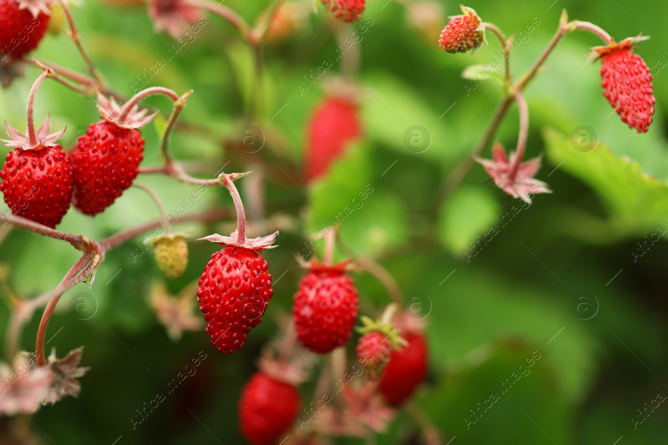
Query: Can you tell how far the unripe green strawberry located at (171, 254) is from the camera?
[a] 124 mm [b] 247 mm
Result: a
Query: Need to know how long the wild strawberry located at (234, 281) is before moving on.
Result: 23 mm
Query: How wide must the gripper open to fit around the wild strawberry located at (234, 281)?
Result: 9 mm
Query: Tell me the actual length of the strawberry stem located at (522, 133).
[a] 43 mm [b] 23 mm [c] 12 mm
Result: c
